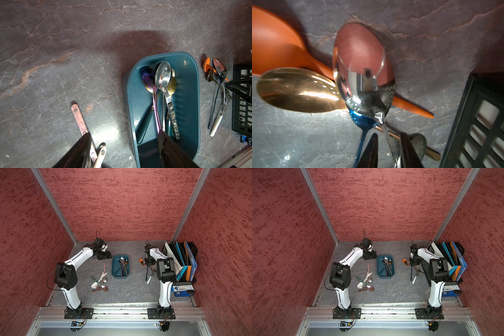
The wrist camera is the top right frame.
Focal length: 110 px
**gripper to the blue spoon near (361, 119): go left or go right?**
left

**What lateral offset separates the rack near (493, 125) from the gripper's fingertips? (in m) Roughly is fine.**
right: 0.09 meters

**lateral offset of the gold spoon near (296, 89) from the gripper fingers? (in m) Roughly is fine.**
left: 0.07 meters

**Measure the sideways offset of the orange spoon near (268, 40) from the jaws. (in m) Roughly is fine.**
left: 0.08 meters

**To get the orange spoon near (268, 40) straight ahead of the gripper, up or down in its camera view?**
up

